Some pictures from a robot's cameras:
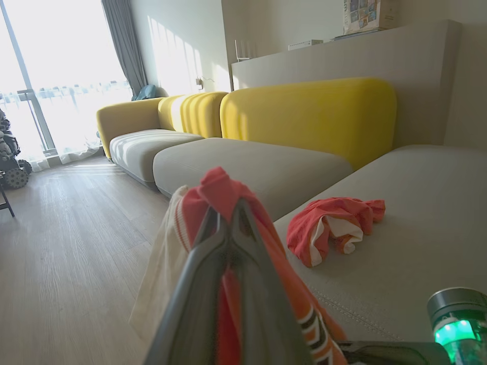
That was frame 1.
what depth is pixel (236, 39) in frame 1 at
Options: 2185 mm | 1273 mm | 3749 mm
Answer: 2185 mm
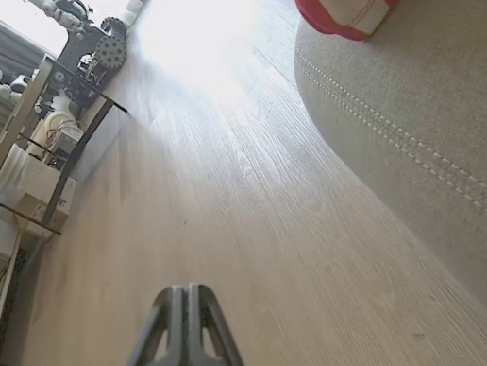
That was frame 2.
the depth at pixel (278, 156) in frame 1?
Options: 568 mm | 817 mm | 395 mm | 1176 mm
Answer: 1176 mm
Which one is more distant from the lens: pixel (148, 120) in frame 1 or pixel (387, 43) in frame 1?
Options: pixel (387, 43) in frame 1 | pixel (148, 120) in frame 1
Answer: pixel (148, 120) in frame 1
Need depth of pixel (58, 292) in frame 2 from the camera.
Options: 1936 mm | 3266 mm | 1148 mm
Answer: 1936 mm
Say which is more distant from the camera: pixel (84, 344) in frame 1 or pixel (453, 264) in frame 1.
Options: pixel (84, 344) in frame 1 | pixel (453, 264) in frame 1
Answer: pixel (84, 344) in frame 1
